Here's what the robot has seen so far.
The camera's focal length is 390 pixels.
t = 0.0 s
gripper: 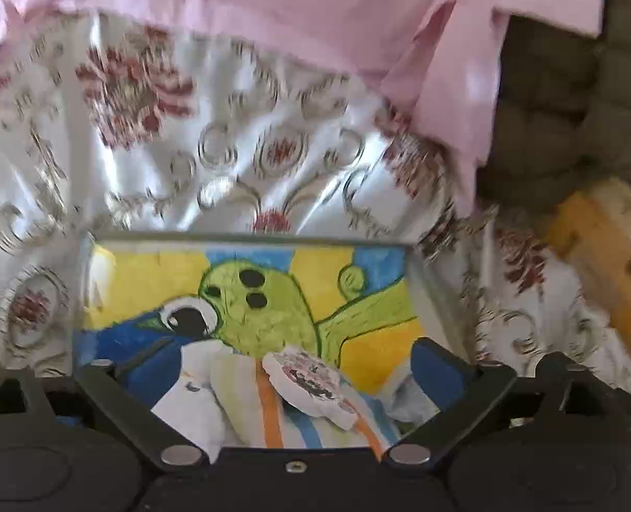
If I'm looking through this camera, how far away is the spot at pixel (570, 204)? 21.6 in
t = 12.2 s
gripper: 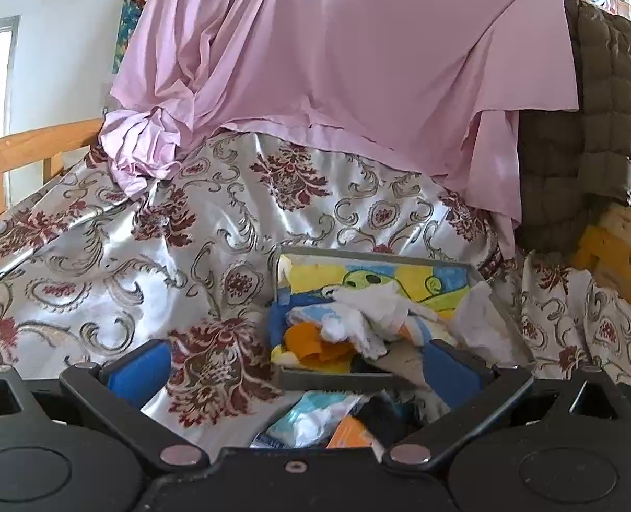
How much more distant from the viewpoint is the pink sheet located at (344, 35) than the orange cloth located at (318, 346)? 21.5 in
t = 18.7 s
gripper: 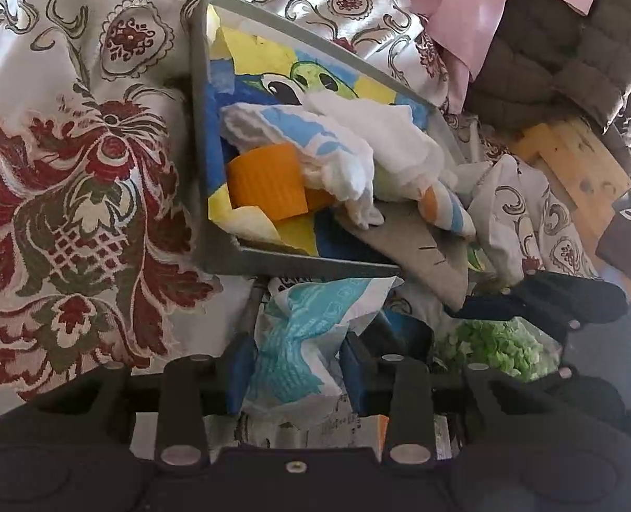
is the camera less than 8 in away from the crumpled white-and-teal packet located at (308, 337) yes
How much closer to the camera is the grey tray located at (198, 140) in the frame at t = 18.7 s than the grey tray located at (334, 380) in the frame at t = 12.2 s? 8.0 in
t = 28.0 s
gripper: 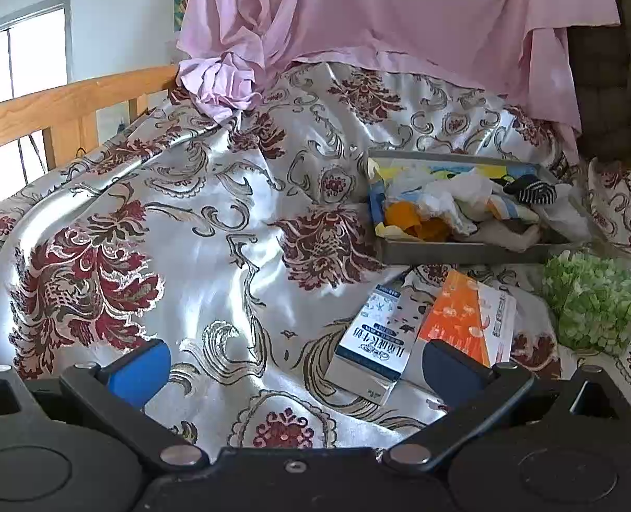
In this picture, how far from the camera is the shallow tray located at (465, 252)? 18.0 in
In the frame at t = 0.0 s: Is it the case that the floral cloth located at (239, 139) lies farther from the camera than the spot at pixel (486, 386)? yes
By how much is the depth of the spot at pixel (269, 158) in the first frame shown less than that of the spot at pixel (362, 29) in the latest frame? 21.3 in
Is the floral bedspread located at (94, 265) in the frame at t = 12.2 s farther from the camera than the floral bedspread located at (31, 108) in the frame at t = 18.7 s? yes
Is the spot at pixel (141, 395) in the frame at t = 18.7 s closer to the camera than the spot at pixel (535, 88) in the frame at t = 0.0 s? yes
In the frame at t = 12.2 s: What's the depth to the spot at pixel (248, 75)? 38.8 in
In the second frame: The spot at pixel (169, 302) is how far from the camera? 18.7 in
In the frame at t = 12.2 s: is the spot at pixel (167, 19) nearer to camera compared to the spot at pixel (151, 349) no
